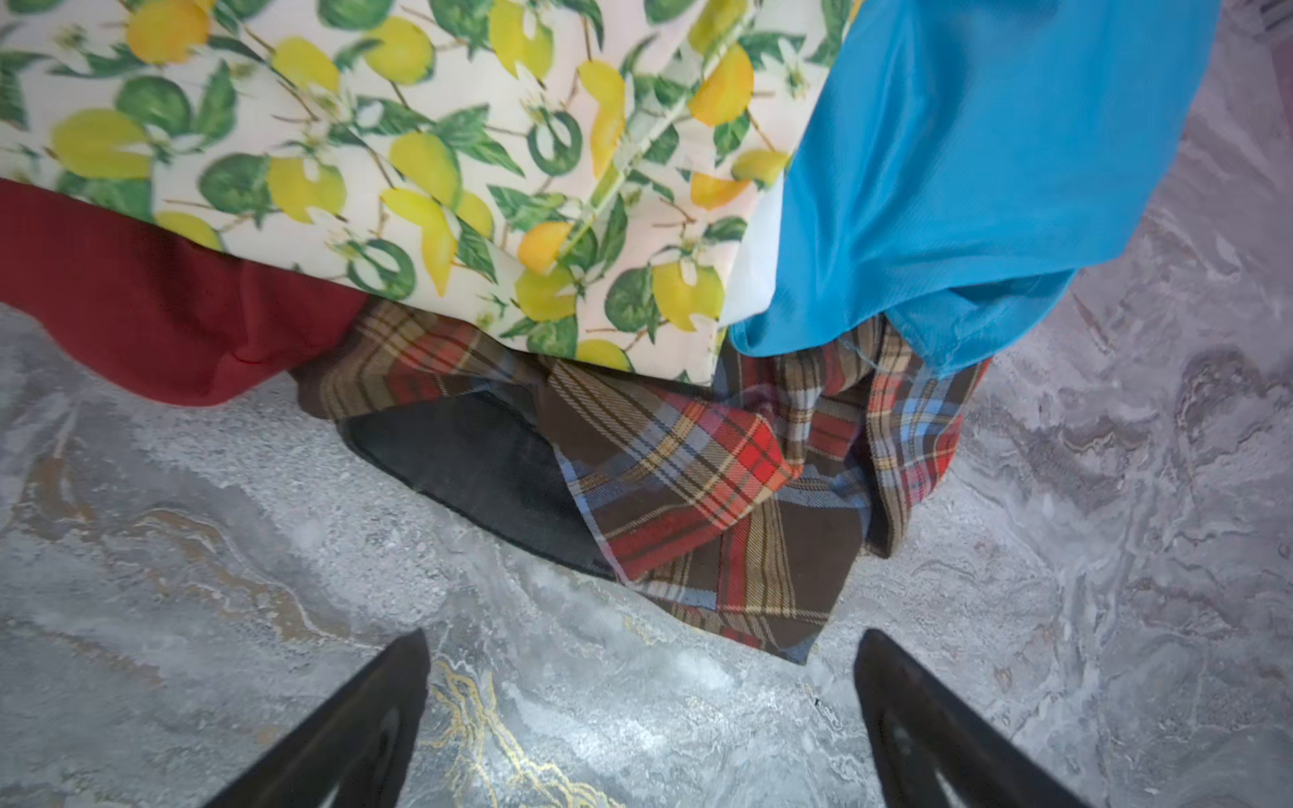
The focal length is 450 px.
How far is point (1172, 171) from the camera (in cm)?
38.6
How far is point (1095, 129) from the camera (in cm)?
16.5
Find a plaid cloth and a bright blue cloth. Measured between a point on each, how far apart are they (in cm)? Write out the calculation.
Plaid cloth: at (738, 486), depth ≈ 17.0 cm
Bright blue cloth: at (985, 155), depth ≈ 16.2 cm
Difference across the image ≈ 14.2 cm
Depth difference = 17.0 − 16.2 = 0.8 cm
Distance = √(difference across the image² + depth difference²) = √(14.2² + 0.8²) = 14.2 cm
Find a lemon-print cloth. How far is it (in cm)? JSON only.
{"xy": [514, 163], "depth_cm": 14.6}
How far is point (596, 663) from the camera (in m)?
0.222
